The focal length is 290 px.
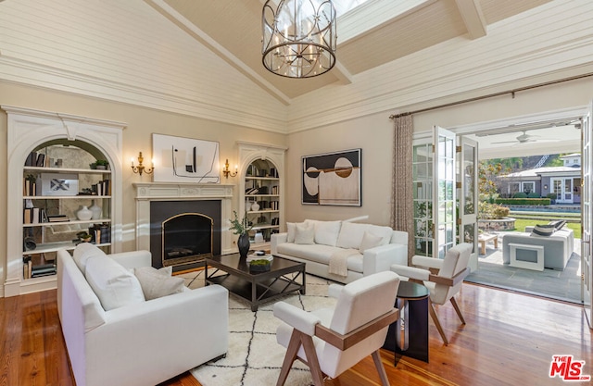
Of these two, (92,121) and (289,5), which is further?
(92,121)

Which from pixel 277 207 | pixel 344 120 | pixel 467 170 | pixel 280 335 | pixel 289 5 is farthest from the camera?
pixel 277 207

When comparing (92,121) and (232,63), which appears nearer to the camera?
(92,121)

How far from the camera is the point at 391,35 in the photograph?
462 cm

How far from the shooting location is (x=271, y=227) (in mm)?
7039

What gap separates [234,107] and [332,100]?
2.10 metres

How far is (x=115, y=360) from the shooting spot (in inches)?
73.9

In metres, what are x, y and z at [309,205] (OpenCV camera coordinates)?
(0.31, 0.30, 6.68)

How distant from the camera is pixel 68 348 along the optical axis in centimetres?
253

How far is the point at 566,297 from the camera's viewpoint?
382 centimetres

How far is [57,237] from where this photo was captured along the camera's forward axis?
4.66m

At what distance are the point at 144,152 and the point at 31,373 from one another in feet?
12.1

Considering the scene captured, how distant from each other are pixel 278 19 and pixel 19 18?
398 cm

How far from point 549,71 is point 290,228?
4339 mm

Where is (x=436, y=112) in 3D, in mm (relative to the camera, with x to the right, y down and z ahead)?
(2252, -1293, 4703)

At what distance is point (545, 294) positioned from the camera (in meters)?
3.94

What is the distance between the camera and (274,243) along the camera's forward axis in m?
5.47

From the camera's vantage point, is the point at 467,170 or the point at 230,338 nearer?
the point at 230,338

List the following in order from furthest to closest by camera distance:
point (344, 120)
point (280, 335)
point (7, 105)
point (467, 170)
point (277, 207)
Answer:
point (277, 207)
point (344, 120)
point (467, 170)
point (7, 105)
point (280, 335)

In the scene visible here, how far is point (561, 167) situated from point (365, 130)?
7887 millimetres

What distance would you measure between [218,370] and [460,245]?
8.02 feet

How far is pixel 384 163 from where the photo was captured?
5320mm

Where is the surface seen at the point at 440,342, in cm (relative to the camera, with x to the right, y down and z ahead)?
(134, 139, 273)
